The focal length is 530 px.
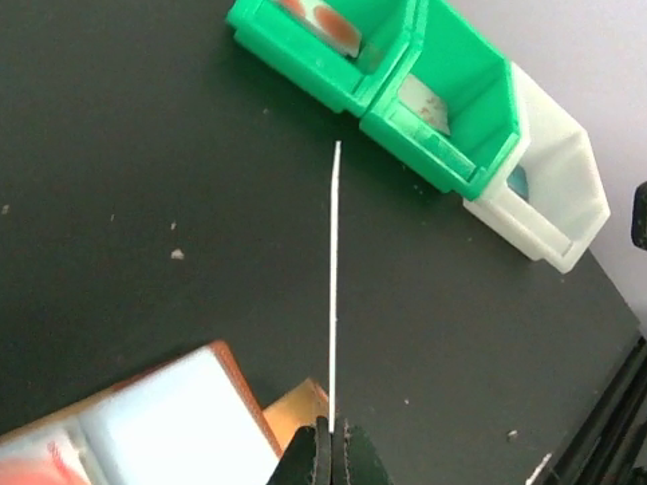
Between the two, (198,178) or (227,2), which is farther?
(227,2)

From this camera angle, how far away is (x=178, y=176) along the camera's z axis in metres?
0.303

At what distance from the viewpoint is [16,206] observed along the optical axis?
0.237 m

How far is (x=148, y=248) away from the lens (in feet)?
0.869

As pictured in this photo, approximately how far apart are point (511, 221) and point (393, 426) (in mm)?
230

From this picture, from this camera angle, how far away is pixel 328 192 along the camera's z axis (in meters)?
0.375

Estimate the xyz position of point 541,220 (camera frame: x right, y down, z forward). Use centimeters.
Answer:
(19.1, -1.9, 45.7)

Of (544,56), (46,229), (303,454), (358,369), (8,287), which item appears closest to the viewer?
(303,454)

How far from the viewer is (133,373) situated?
226 mm

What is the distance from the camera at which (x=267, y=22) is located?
378mm

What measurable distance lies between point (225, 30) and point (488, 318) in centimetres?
30.1

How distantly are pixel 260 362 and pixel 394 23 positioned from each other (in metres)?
0.317

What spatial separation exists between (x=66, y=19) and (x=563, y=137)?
47.7 centimetres

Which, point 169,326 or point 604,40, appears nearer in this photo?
point 169,326

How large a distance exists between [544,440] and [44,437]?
12.94 inches

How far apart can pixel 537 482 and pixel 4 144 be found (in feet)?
1.227

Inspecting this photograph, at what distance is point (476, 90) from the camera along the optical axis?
0.538 m

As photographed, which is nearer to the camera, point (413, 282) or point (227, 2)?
point (413, 282)

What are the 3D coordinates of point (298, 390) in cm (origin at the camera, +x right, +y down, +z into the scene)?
(-1.3, 7.6, 26.7)

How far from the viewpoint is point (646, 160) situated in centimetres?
61.6

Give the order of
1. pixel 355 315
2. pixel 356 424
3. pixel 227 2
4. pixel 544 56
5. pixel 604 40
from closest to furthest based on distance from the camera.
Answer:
pixel 356 424 → pixel 355 315 → pixel 227 2 → pixel 604 40 → pixel 544 56

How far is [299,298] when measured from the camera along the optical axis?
0.305 m

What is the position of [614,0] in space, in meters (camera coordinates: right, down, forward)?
(0.334, -0.277, 0.611)
